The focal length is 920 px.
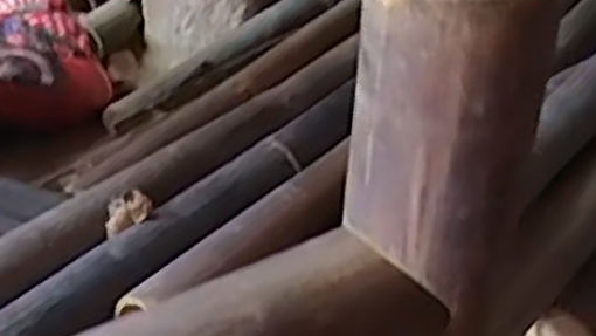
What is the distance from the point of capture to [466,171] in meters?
0.383

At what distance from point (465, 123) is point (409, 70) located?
3.1cm

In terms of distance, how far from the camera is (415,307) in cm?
42.2

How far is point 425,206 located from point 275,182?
22.52 inches

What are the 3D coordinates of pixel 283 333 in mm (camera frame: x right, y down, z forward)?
(-6, 70, 389)

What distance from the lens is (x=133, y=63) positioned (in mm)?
1566

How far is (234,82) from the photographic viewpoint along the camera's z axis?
1.271 metres

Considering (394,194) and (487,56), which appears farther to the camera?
(394,194)

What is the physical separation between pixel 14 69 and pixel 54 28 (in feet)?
0.489

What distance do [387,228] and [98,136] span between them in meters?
0.984

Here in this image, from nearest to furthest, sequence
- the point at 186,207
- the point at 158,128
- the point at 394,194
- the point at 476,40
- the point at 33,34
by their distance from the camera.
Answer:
1. the point at 476,40
2. the point at 394,194
3. the point at 186,207
4. the point at 158,128
5. the point at 33,34

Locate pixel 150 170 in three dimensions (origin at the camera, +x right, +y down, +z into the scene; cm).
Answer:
(-15.2, 0.2, 93.9)

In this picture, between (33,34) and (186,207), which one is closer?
(186,207)

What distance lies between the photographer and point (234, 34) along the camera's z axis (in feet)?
4.457

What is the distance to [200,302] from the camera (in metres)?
0.388

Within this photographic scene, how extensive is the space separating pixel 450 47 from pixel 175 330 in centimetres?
15.7

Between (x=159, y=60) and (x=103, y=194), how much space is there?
0.710m

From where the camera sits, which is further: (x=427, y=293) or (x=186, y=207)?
(x=186, y=207)

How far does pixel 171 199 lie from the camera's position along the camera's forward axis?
912 millimetres

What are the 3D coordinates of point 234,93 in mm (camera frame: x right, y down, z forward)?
(-88, -103, 1269)

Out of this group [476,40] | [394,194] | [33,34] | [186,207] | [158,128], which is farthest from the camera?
[33,34]

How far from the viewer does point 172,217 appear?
88.7cm

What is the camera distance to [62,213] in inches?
33.92
